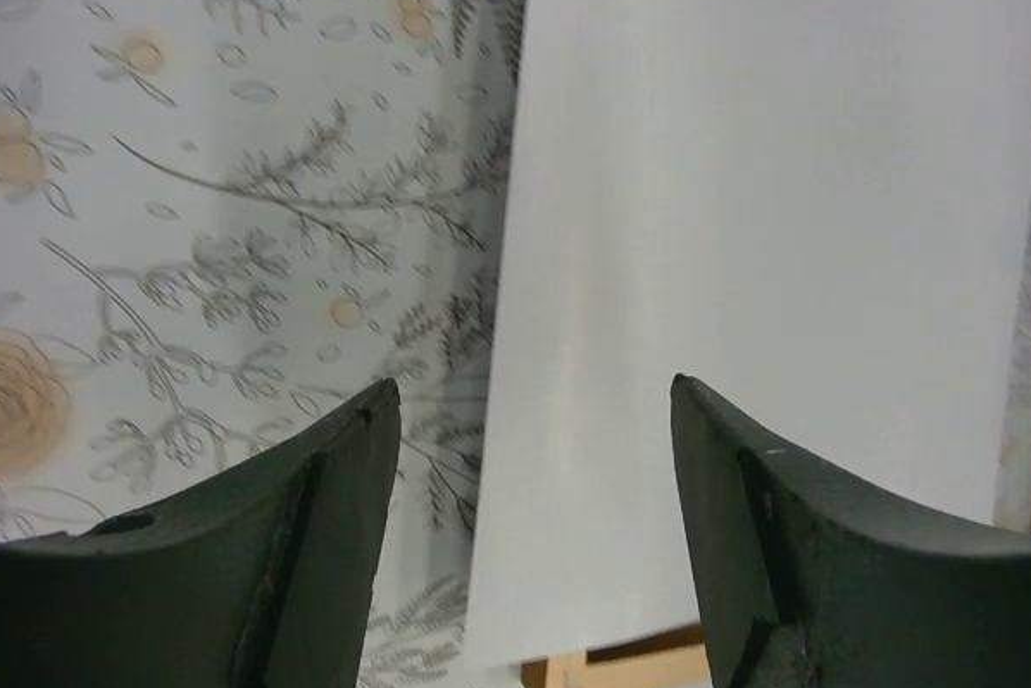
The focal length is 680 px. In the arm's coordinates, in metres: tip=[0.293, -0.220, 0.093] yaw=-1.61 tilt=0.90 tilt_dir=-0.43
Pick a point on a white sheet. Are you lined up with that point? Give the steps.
White sheet: at (780, 111)
Spot straight below the gripper: (428, 358)
Offset right in the image ≈ 0.150 m
Offset up in the image ≈ 0.095 m
Image right, in the arm's axes = (cos(yaw), sin(yaw)) = (cos(-1.61), sin(-1.61)) = (-0.039, -0.999)
Image up, in the arm's axes = (-sin(yaw), cos(yaw)) = (0.999, -0.039)
Move = offset right · image right + offset up · image up = 0.150 · (-0.039, -0.999) + 0.095 · (0.999, -0.039) = (0.089, -0.154) m
Goal = tip + move = (0.293, -0.220) + (0.089, -0.154) = (0.382, -0.374) m
Distance to move = √(0.089² + (-0.154)²) = 0.178 m
Lined up (within 0.02 m)? 0.178 ≥ 0.02, so no
